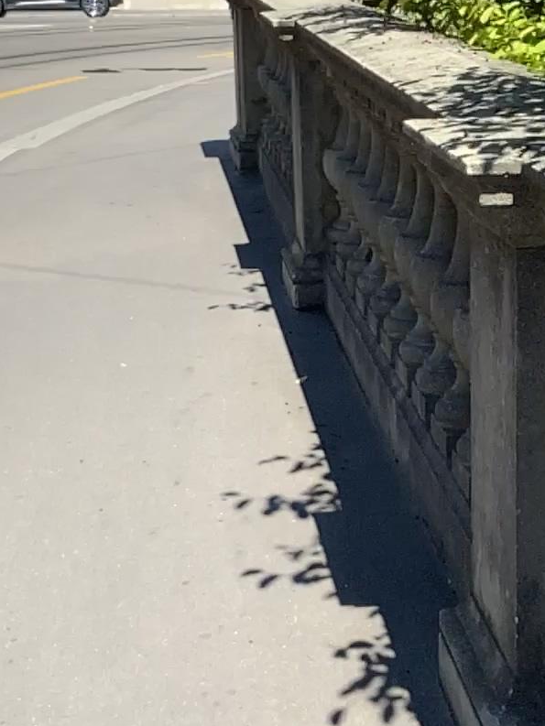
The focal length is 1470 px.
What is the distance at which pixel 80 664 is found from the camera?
2.92m

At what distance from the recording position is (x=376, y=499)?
371 centimetres

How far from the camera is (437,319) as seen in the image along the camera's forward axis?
10.9ft

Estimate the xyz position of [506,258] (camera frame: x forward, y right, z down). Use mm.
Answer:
(2314, 370, -165)

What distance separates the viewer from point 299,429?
4.26m

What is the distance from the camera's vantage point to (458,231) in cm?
267

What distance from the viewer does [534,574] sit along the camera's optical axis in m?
2.37

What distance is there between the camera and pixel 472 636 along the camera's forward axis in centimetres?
261

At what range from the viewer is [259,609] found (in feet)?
10.3

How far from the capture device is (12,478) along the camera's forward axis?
13.0 feet
